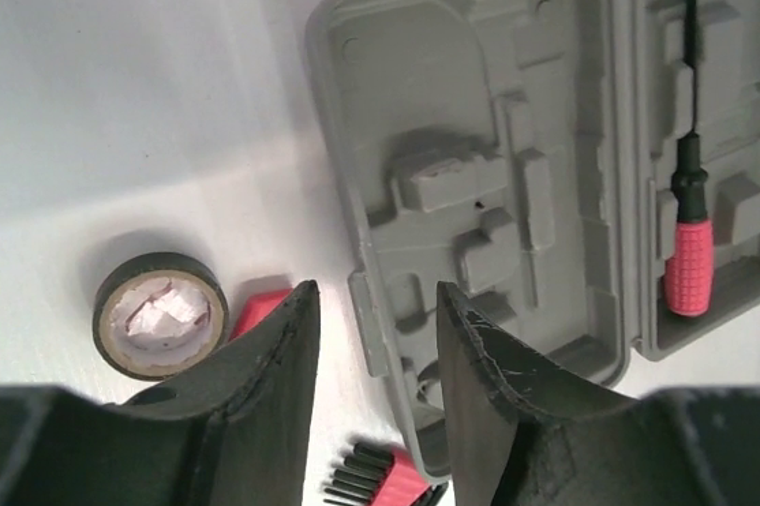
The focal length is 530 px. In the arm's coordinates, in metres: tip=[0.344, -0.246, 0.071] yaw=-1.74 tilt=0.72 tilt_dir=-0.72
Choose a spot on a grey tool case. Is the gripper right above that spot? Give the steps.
Grey tool case: pixel (504, 98)
Going straight down, the gripper lands at: (314, 241)
Gap right in the image ≈ 0.078 m
Gap up in the image ≈ 0.051 m
Image right, in the arm's axes = (cos(yaw), sin(yaw)) = (cos(-1.74), sin(-1.74)) = (-0.168, -0.986)
Image up, in the arm's axes = (-sin(yaw), cos(yaw)) = (0.986, -0.168)
Move = gap right × image right + gap up × image up = 0.078 × (-0.168, -0.986) + 0.051 × (0.986, -0.168) = (0.037, -0.085) m
Goal = tip + move = (0.344, -0.246) + (0.037, -0.085) = (0.381, -0.331) m
Distance to move = √(0.037² + (-0.085)²) = 0.093 m
Lined up (within 0.02 m)? 0.093 ≥ 0.02, so no
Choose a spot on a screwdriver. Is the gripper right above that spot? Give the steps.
Screwdriver: pixel (688, 269)
Going straight down, the gripper lands at: (314, 241)
Gap right in the image ≈ 0.186 m
Gap up in the image ≈ -0.035 m
Image right, in the arm's axes = (cos(yaw), sin(yaw)) = (cos(-1.74), sin(-1.74)) = (-0.168, -0.986)
Image up, in the arm's axes = (-sin(yaw), cos(yaw)) = (0.986, -0.168)
Move = gap right × image right + gap up × image up = 0.186 × (-0.168, -0.986) + (-0.035) × (0.986, -0.168) = (-0.066, -0.178) m
Goal = tip + move = (0.344, -0.246) + (-0.066, -0.178) = (0.278, -0.424) m
Distance to move = √((-0.066)² + (-0.178)²) = 0.190 m
Lined up (within 0.02 m)? 0.190 ≥ 0.02, so no
